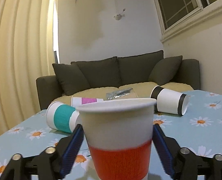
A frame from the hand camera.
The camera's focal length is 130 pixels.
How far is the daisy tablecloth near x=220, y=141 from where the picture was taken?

roughly 131 millimeters

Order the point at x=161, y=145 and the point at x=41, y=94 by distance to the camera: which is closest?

the point at x=161, y=145

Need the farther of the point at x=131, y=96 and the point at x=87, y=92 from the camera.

the point at x=87, y=92

